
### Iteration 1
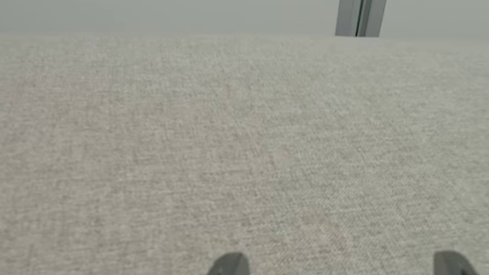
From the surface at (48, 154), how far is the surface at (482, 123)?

approx. 166mm

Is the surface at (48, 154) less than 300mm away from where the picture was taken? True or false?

true

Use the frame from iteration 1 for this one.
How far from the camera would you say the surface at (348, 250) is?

approx. 124mm

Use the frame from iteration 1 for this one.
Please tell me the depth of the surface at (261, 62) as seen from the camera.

approx. 248mm


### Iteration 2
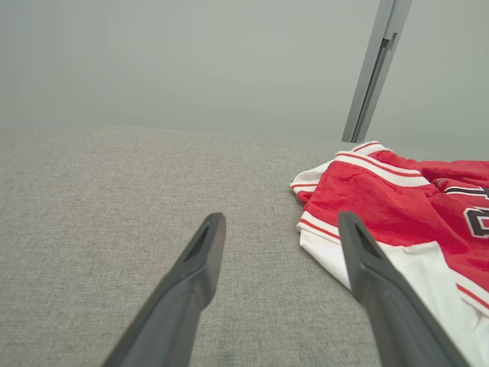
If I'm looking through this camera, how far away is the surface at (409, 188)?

approx. 230mm


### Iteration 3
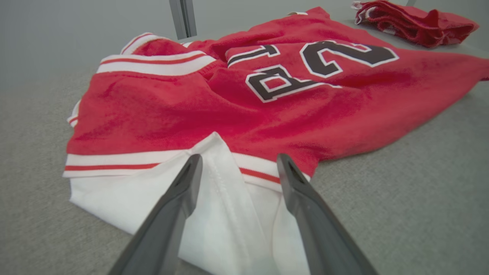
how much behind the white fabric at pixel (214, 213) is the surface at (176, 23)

approx. 424mm

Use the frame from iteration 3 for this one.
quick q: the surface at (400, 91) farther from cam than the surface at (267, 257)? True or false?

true


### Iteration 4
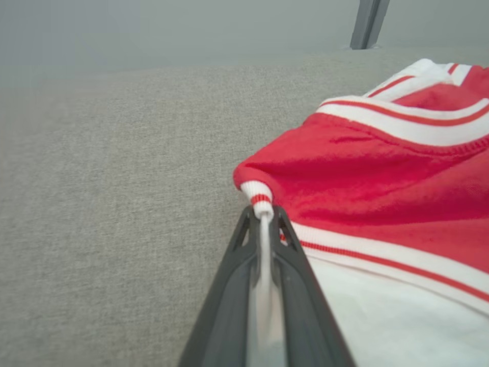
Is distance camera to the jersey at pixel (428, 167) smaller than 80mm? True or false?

false

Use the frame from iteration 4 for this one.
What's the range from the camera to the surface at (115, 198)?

approx. 151mm

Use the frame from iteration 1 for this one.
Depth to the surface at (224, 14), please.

approx. 596mm

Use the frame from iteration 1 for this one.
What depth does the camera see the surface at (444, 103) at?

approx. 208mm

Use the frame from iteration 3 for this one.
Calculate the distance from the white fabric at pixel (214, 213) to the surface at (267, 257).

approx. 37mm

